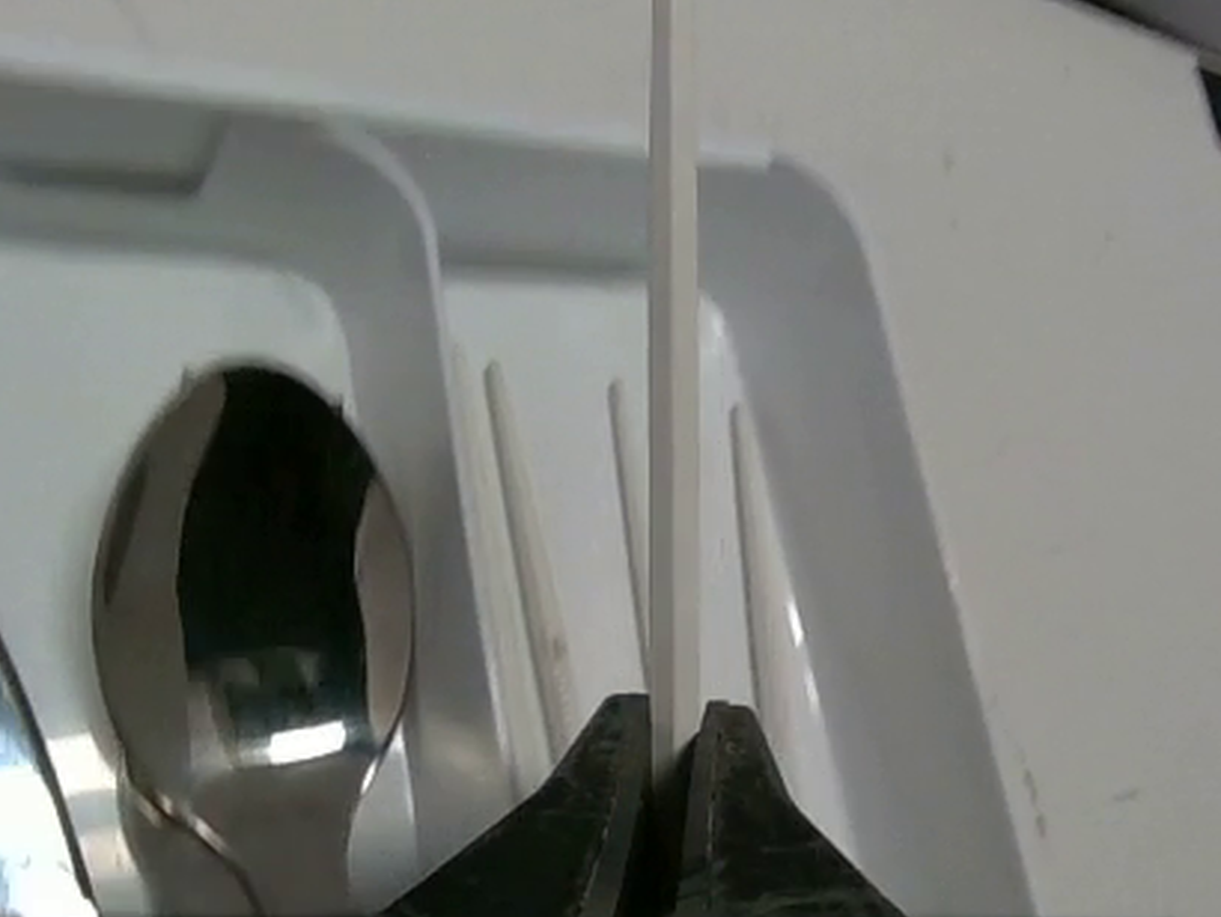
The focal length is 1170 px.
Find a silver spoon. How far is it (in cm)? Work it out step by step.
Pixel: (254, 555)
Edges: (93, 640), (412, 640)
Apparent size = 412 - 93 = 319 px
Real size ~ 3.8 cm
Depth = focal length * real size / apparent size = 1170 * 3.8 / 319 = 13.9 cm
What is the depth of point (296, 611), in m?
0.149
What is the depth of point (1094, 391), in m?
0.309
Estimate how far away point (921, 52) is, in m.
0.302
